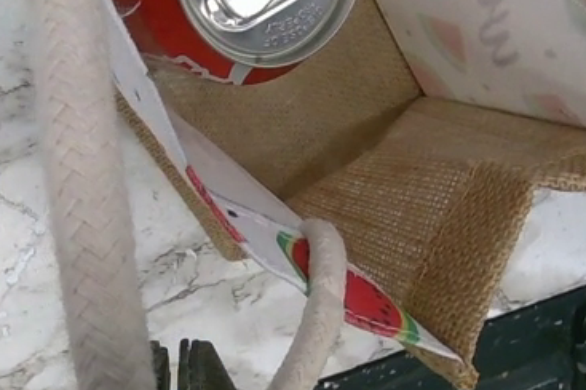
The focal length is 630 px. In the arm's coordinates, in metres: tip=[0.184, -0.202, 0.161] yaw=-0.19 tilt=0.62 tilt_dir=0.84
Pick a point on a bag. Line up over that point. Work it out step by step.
Bag: pixel (425, 179)
Going straight down, the gripper lands at: (72, 209)
Offset right in the picture ≈ 0.103 m
Offset up in the picture ≈ 0.027 m
Picture right, in the arm's axes = (cos(yaw), sin(yaw)) = (cos(-0.19), sin(-0.19)) = (0.982, -0.189)
Picture up, in the arm's axes = (-sin(yaw), cos(yaw)) = (0.189, 0.982)
Move = offset right × picture right + offset up × picture up = 0.103 × (0.982, -0.189) + 0.027 × (0.189, 0.982) = (0.106, 0.007) m
New position = tip + move = (0.184, -0.202) + (0.106, 0.007) = (0.290, -0.195) m
Distance to move = √(0.106² + 0.007²) = 0.106 m
Already lined up (within 0.02 m)? 0.106 ≥ 0.02, so no
